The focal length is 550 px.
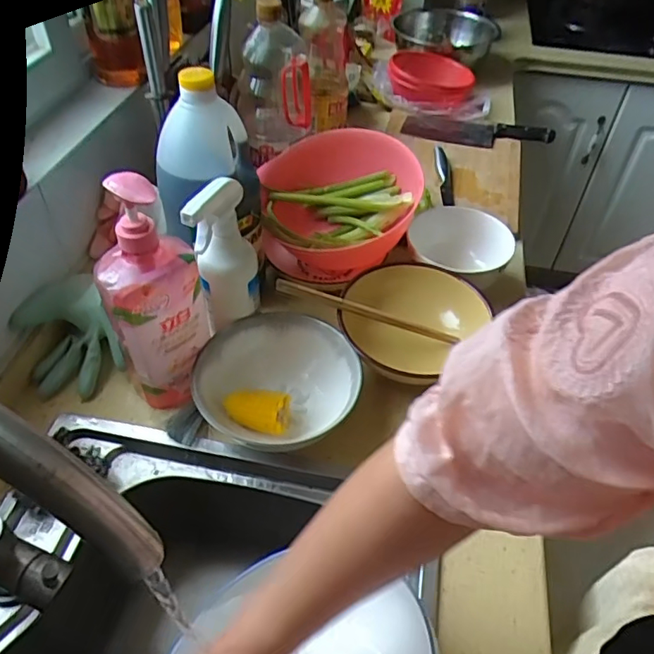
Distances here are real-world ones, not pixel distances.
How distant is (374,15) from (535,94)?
41.4 centimetres

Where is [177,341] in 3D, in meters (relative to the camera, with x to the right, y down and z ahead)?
(-0.151, 0.015, 0.552)

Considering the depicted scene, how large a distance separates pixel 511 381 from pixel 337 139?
505 mm

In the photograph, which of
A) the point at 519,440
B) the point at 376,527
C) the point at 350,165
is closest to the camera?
the point at 519,440

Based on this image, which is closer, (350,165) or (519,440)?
(519,440)

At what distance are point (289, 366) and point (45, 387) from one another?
0.881 feet

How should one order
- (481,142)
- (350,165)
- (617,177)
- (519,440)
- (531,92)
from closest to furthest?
1. (519,440)
2. (350,165)
3. (481,142)
4. (531,92)
5. (617,177)

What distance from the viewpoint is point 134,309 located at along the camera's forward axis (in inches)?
19.64

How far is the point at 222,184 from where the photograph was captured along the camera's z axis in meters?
0.513

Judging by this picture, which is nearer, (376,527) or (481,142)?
(376,527)

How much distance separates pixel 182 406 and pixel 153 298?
162mm

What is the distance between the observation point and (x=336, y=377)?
23.15 inches

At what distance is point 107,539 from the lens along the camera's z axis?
237 mm

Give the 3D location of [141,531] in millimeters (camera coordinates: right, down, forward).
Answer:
(-85, 94, 251)

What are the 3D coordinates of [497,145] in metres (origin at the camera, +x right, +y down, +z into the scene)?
(0.293, -0.312, 0.941)

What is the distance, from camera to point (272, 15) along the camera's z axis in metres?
0.624

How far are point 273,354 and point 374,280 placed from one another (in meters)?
0.145

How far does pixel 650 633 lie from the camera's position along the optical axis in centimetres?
36.9

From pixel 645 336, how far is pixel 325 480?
40.2cm

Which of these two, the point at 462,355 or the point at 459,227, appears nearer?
the point at 462,355

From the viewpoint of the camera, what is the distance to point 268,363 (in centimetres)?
61.7

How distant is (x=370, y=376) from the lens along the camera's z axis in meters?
0.593

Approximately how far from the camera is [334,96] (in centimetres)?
86.9
